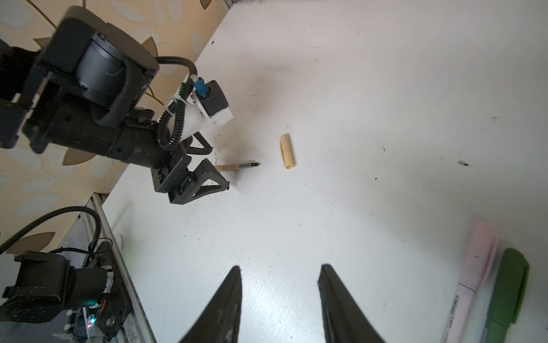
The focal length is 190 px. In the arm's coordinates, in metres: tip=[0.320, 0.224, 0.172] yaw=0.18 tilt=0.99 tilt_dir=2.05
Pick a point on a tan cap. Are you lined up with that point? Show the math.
Tan cap: at (287, 151)
Where the gripper would land if lowered straight down: (336, 271)
Offset right in the image ≈ -0.053 m
Offset up in the image ≈ 0.160 m
Image right, in the arm's axes = (cos(yaw), sin(yaw)) = (cos(0.18), sin(0.18)) = (0.984, 0.179)
Image up, in the arm's axes = (-sin(yaw), cos(yaw)) = (-0.179, 0.984)
Move = offset right × image right + offset up × image up = -0.053 × (0.984, 0.179) + 0.160 × (-0.179, 0.984) = (-0.081, 0.148) m
Target = tip + move = (0.320, 0.224) + (-0.081, 0.148) = (0.239, 0.372) m
Distance to move = √((-0.081)² + 0.148²) = 0.169 m
Lined up (within 0.02 m)? 0.169 ≥ 0.02, so no
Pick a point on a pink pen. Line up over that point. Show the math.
Pink pen: at (477, 267)
Where the gripper would land if lowered straight down: (336, 271)
Offset right in the image ≈ 0.129 m
Offset up in the image ≈ 0.002 m
Image right, in the arm's axes = (cos(yaw), sin(yaw)) = (cos(0.18), sin(0.18)) = (0.984, 0.179)
Image up, in the arm's axes = (-sin(yaw), cos(yaw)) = (-0.179, 0.984)
Move = offset right × image right + offset up × image up = 0.129 × (0.984, 0.179) + 0.002 × (-0.179, 0.984) = (0.127, 0.025) m
Target = tip + move = (0.320, 0.224) + (0.127, 0.025) = (0.447, 0.249) m
Distance to move = √(0.127² + 0.025²) = 0.129 m
Already lined up (within 0.02 m)? 0.129 ≥ 0.02, so no
